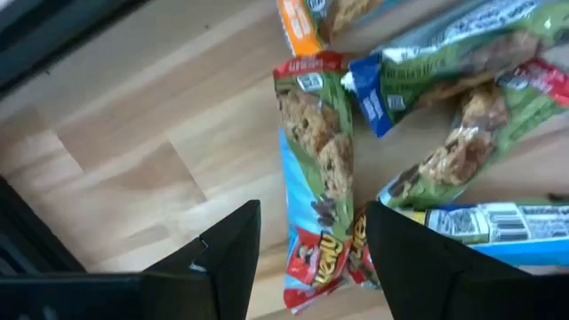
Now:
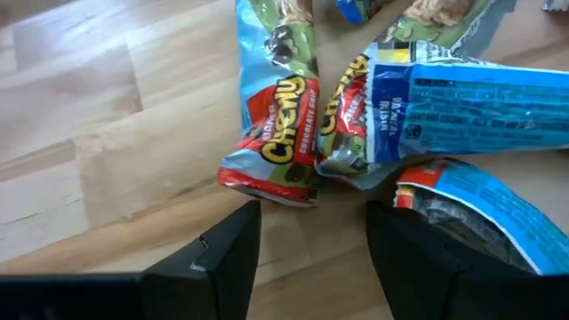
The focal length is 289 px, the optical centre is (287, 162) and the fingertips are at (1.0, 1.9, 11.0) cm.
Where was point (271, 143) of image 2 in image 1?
[318, 282]
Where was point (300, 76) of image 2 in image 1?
[339, 240]
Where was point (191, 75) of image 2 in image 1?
[240, 172]
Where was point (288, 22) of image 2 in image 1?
[333, 196]
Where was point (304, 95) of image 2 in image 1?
[342, 254]
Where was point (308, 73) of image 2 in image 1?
[346, 237]
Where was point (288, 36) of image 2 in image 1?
[332, 207]
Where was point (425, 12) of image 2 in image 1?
[438, 174]
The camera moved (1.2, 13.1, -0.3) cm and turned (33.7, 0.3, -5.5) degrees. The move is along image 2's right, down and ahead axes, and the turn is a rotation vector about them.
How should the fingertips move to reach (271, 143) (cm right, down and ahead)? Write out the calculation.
In image 1: (318, 282)
Lens distortion: small
Corrected for the turn = (318, 282) rotated by (-33.7, -0.3, 5.5) degrees = (305, 599)
Shift in y = 599 − 143 = 456 px
Pixels from centre = 599 − 162 = 437 px
Depth = (focal length × move down − pixels from centre × move ahead) / shift = (289 × 13.1 − 437 × (-0.3)) / 456 = (3785.9 − (-131.1)) / 456 = 3917 / 456 = 8.6 cm
Right of the camera = (x − centre x) × depth / focal length = (271 − 287) × 8.6 / 289 = -0.5 cm
Down from the camera = (y − centre y) × depth / focal length = (143 − 162) × 8.6 / 289 = -0.6 cm
Offset = (right, down, depth) − fingertips = (-0.5, -0.6, 8.6) − (1.0, 1.9, 11.0) = (-1.5, -2.5, -2.4) cm
Would the fingertips close on that exact spot? no
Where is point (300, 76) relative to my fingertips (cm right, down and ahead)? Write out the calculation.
In image 1: (339, 240)
Lens distortion: small
Corrected for the turn = (339, 240) rotated by (-33.7, -0.3, 5.5) degrees = (339, 500)
Shift in y = 500 − 76 = 424 px
Pixels from centre = 500 − 162 = 338 px
Depth = (focal length × move down − pixels from centre × move ahead) / shift = (289 × 13.1 − 338 × (-0.3)) / 424 = (3785.9 − (-101.4)) / 424 = 3887.3 / 424 = 9.2 cm
Right of the camera = (x − centre x) × depth / focal length = (300 − 287) × 9.2 / 289 = 0.4 cm
Down from the camera = (y − centre y) × depth / focal length = (76 − 162) × 9.2 / 289 = -2.7 cm
Offset = (right, down, depth) − fingertips = (0.4, -2.7, 9.2) − (1.0, 1.9, 11.0) = (-0.6, -4.6, -1.8) cm
Would the fingertips close on that exact spot? no
